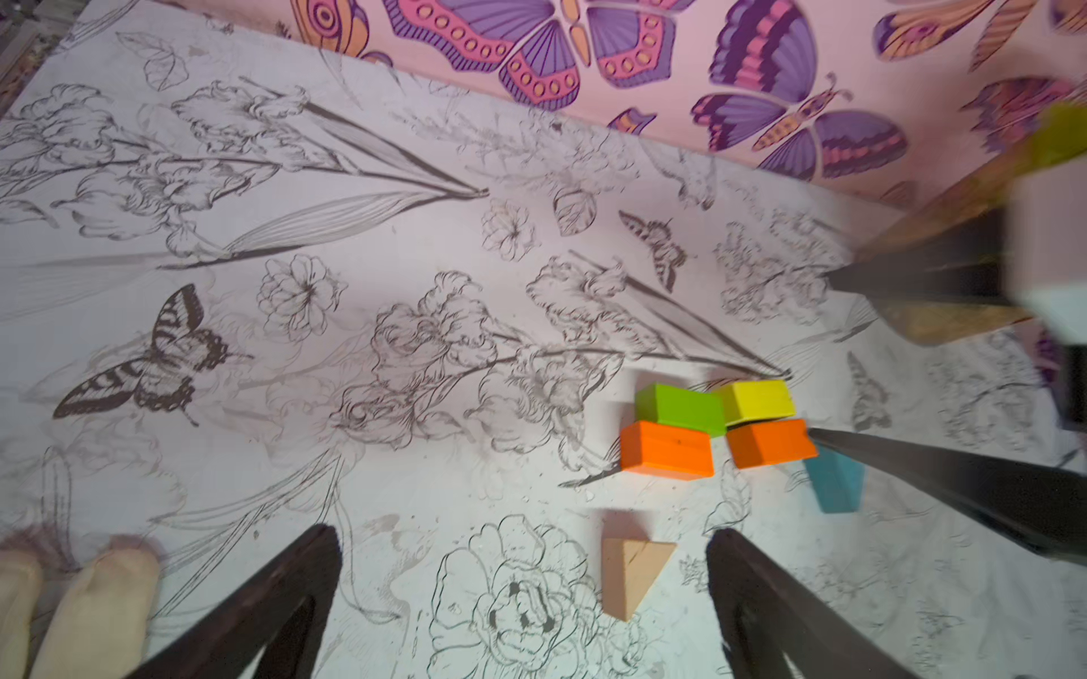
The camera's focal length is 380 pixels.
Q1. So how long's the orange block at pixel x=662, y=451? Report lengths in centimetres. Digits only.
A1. 6.8

